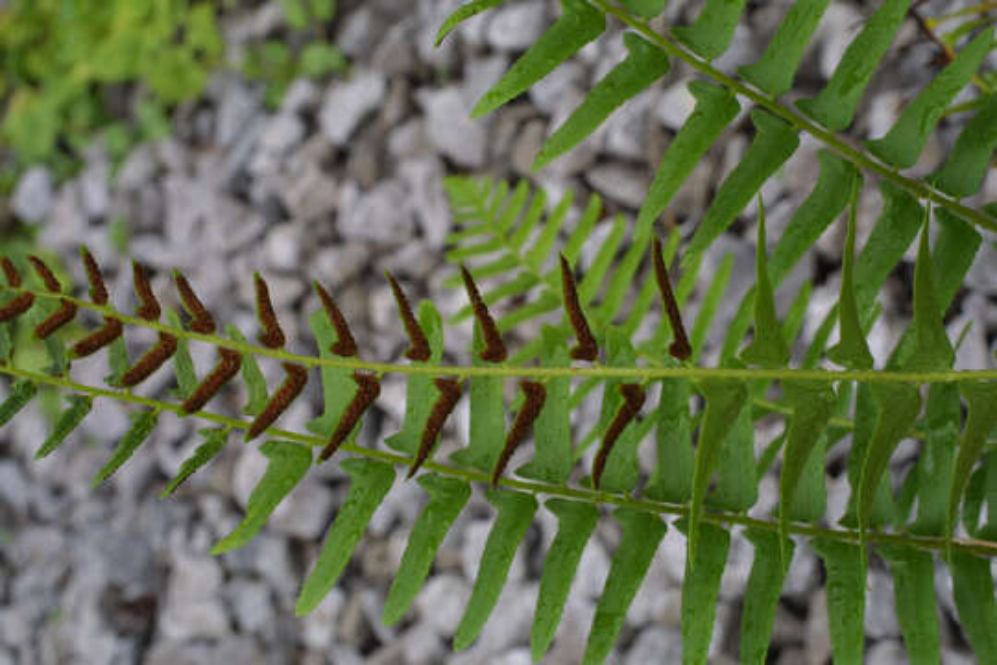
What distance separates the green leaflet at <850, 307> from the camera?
13.3 inches from the camera.

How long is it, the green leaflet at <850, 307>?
1.6 inches or so.

